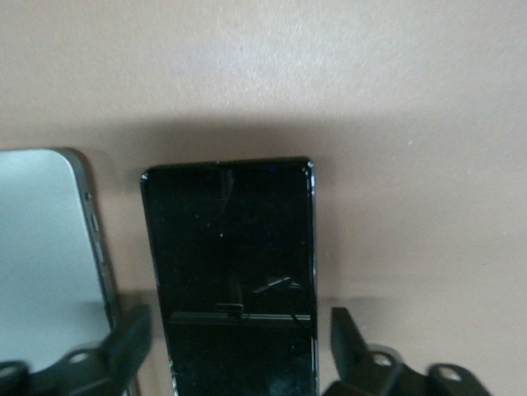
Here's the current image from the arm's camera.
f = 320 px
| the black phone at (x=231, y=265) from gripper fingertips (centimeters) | 4.0 |
